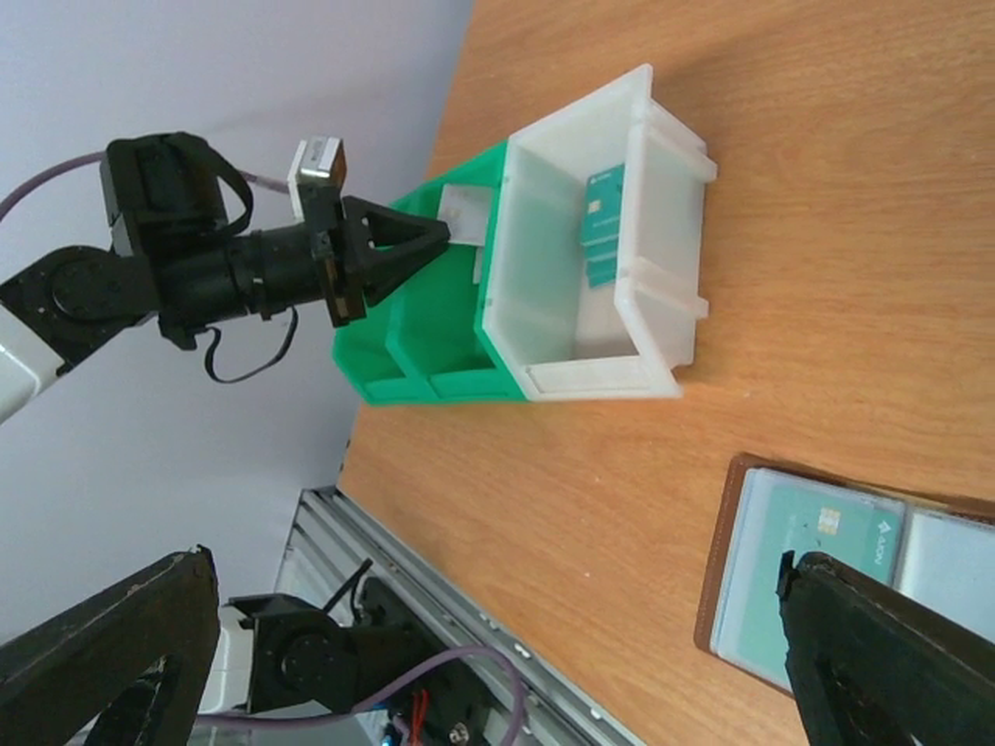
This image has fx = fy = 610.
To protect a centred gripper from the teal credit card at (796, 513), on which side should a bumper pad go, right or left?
right
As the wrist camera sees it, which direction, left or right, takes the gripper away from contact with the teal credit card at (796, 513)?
left
